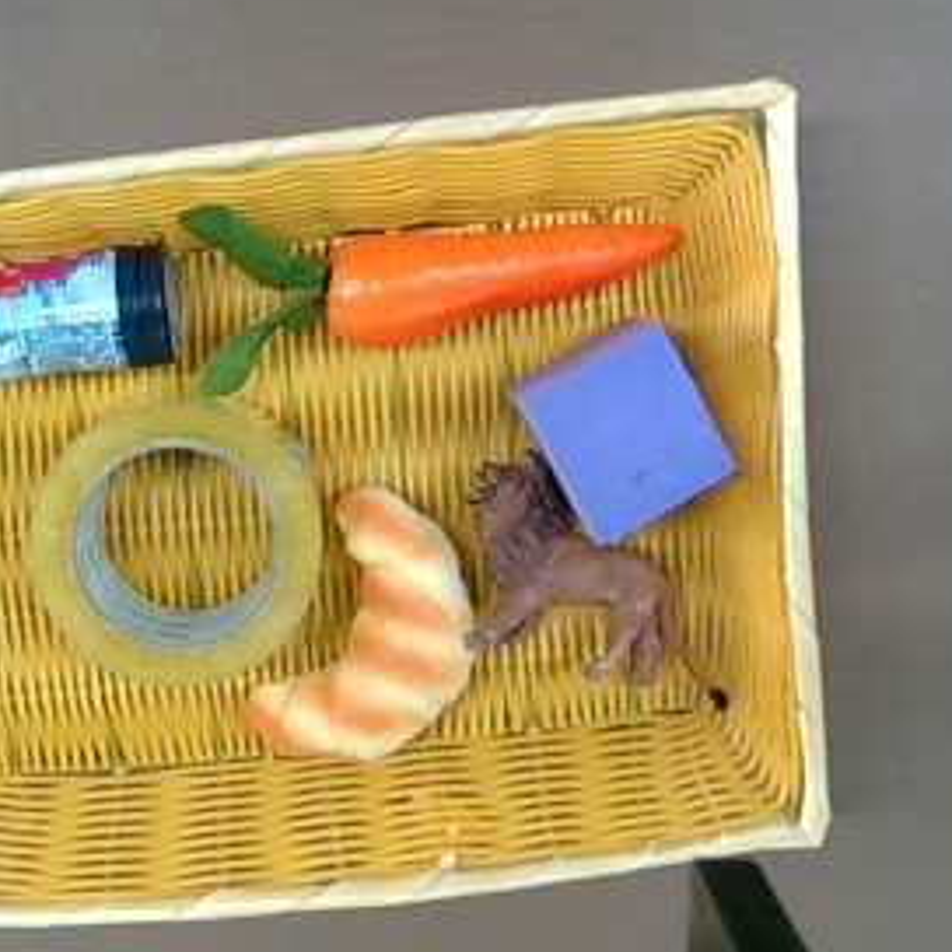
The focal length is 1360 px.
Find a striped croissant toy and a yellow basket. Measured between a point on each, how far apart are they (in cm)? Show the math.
Striped croissant toy: at (404, 663), depth ≈ 53.9 cm
Yellow basket: at (29, 785), depth ≈ 58.1 cm
Gap in the image plane ≈ 17.2 cm
Depth gap = 58.1 - 53.9 = 4.2 cm
Distance = √(gap in the image plane² + depth gap²) = √(17.2² + 4.2²) = 17.7 cm
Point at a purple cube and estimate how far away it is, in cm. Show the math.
Location: (614, 411)
Opposite edges: (580, 349), (669, 508)
Apparent size = √((669 - 580)² + (508 - 349)²) = 182 px
Actual size ≈ 6.8 cm
Distance from the camera = focal length · actual size / apparent size = 1360 · 6.8 / 182 = 50.8 cm
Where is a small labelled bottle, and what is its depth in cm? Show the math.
Location: (78, 313)
Opposite edges: (62, 258), (74, 370)
Apparent size = √((74 - 62)² + (370 - 258)²) = 113 px
Actual size ≈ 4.2 cm
Distance from the camera = focal length · actual size / apparent size = 1360 · 4.2 / 113 = 50.5 cm
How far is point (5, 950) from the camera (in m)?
0.594
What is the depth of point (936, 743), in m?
0.583
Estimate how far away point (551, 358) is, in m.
0.558
